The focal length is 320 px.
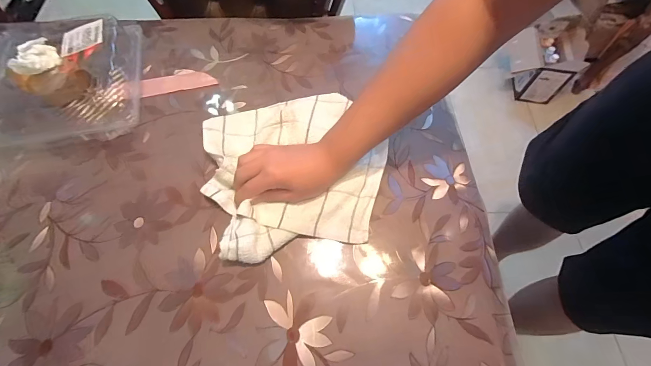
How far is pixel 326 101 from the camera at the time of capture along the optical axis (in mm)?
526

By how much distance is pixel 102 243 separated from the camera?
450mm

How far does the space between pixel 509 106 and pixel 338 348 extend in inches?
63.32

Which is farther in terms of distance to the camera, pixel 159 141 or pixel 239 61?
pixel 239 61

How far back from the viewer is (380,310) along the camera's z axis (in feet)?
1.37

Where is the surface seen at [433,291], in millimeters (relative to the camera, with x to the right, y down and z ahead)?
(145, 146, 424)

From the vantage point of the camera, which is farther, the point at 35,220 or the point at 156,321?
the point at 35,220

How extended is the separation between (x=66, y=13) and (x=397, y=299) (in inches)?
104.40

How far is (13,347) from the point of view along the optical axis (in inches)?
15.41

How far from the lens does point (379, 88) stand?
1.273 feet

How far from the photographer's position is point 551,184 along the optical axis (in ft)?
2.40

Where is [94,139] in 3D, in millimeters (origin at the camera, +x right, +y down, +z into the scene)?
(-379, -71, 519)

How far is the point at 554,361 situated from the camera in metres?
1.31

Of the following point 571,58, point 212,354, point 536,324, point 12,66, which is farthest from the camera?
point 571,58

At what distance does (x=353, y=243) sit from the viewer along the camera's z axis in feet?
1.46

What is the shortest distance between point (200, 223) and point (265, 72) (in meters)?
0.30

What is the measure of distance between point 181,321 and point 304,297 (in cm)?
16.0

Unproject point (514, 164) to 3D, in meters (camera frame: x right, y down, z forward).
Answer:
(0.844, -0.081, 1.414)

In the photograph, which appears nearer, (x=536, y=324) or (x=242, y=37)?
(x=242, y=37)

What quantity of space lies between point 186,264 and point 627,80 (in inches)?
32.90

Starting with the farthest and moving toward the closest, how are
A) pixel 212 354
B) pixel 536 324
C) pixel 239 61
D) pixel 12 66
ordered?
pixel 536 324
pixel 239 61
pixel 12 66
pixel 212 354

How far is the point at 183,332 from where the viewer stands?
403 millimetres

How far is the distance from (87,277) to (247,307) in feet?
0.73
